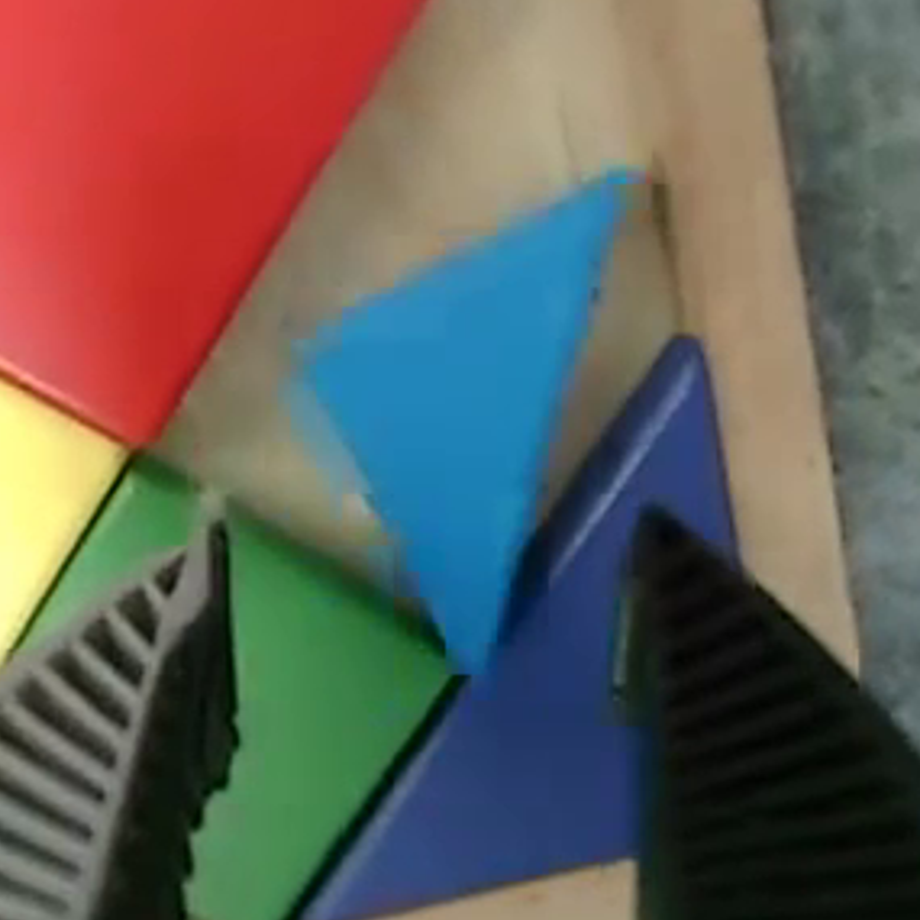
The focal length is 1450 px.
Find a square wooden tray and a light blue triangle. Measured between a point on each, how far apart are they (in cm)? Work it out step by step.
Square wooden tray: at (740, 195), depth ≈ 12.8 cm
Light blue triangle: at (460, 392), depth ≈ 12.8 cm
Offset in the image plane ≈ 3.0 cm
Depth offset = 12.8 - 12.8 = 0.0 cm
Total distance = √(offset in the image plane² + depth offset²) = √(3.0² + 0.0²) = 3.0 cm
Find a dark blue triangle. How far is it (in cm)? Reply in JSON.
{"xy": [576, 702], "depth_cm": 13.8}
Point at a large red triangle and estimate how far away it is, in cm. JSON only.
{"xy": [40, 66], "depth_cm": 12.0}
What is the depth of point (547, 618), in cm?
13.6
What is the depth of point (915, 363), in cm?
14.1
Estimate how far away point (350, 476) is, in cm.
13.6
